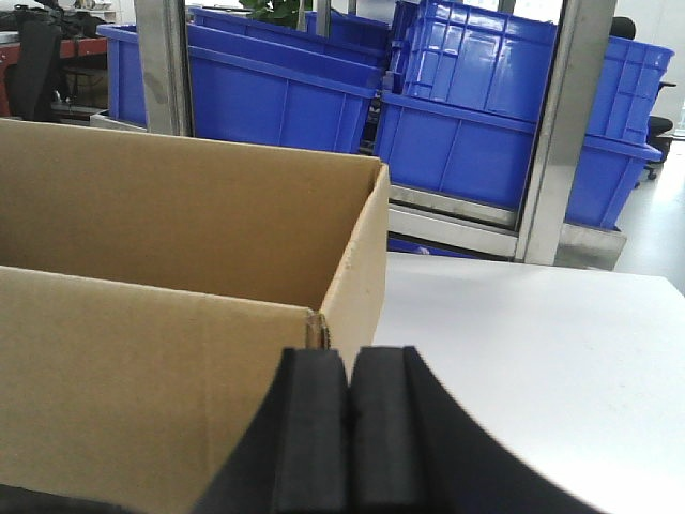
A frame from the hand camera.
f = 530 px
Find the distance between point (637,462) and the camera. (Unit: mm) -> 504mm.
Find the depth of point (476,290). (Unit: mm) -> 785mm.
Estimate how far from the lens point (275,407) is. (Unit: mm) -> 88mm.
Point (226,231) and point (170,384): which of them is farther from the lens? -> Point (226,231).
Checking: how far is point (352,201) from my camera right now? (Unit: mm) -> 487mm.
Does point (563,443) sit beyond the 1000mm mark from the camera? Yes or no? -> No.
